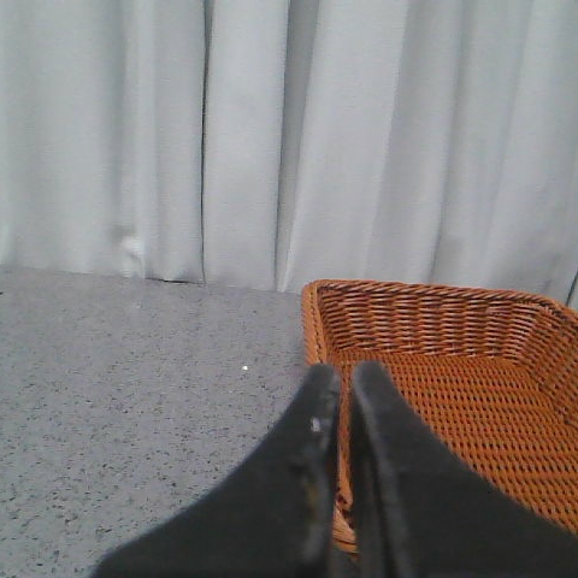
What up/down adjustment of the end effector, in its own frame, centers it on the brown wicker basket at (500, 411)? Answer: 191 millimeters down.
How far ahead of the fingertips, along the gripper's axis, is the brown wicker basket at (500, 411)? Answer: Approx. 285 millimeters.
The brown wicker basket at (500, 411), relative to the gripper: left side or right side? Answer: Right.
